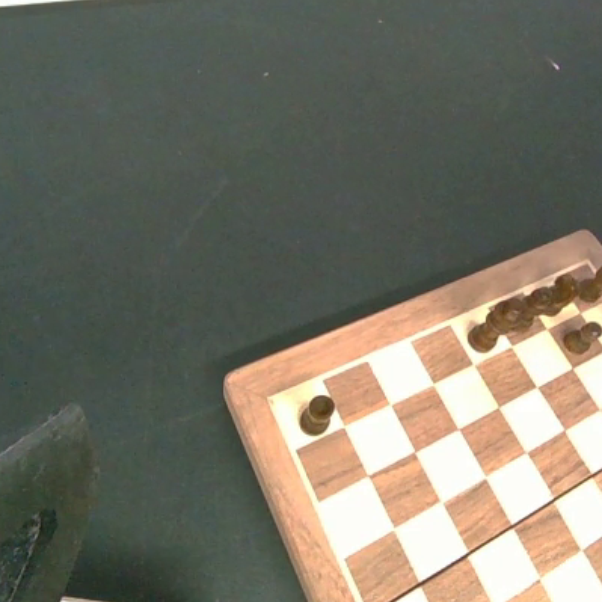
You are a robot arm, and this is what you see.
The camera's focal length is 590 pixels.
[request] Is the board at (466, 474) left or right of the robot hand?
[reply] right
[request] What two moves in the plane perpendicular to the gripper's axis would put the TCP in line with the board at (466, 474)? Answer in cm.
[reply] right: 5.6 centimetres / down: 19.0 centimetres
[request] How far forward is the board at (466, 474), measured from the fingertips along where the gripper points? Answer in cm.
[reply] 17.4 centimetres
